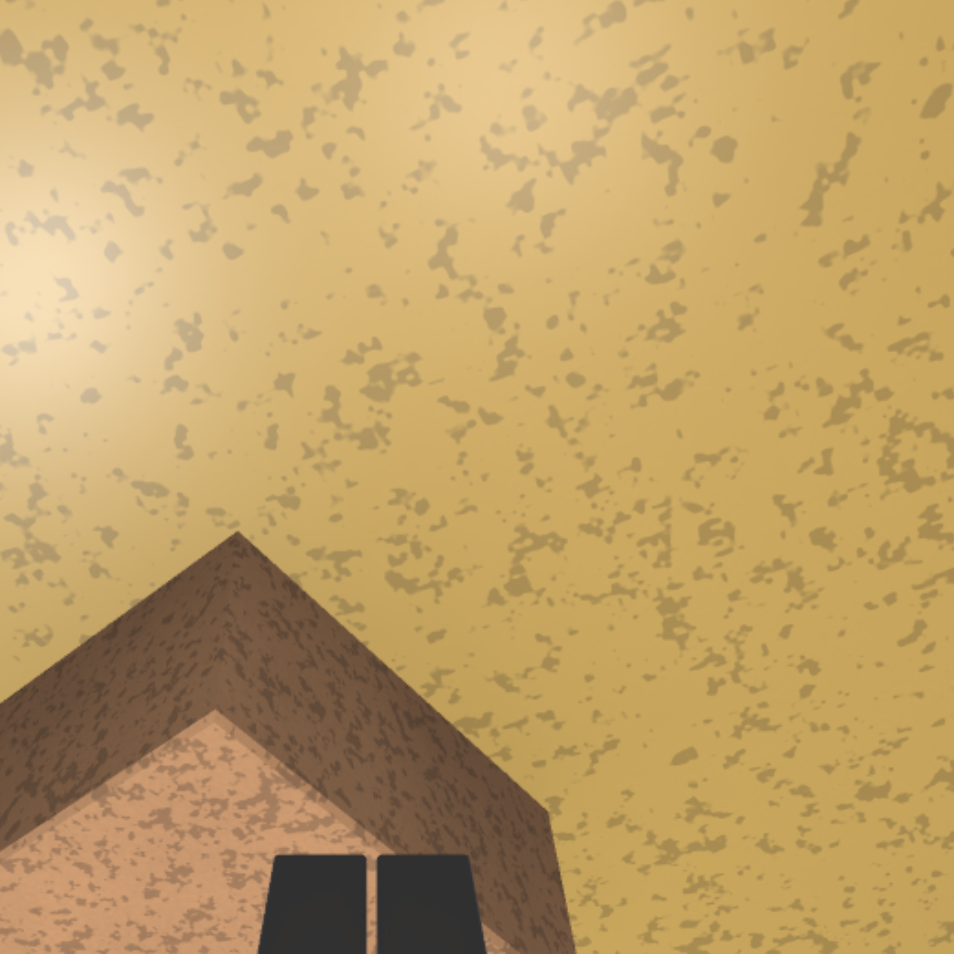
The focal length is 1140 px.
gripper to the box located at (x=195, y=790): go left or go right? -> left
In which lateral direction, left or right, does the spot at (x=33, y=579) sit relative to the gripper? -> left
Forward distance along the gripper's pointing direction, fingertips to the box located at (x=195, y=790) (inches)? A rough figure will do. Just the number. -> 1
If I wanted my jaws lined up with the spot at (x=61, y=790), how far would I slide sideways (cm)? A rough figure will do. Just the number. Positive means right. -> -4
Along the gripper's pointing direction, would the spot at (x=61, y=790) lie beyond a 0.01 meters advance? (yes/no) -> Yes.
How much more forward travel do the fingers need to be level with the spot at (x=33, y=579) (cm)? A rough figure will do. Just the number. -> 6
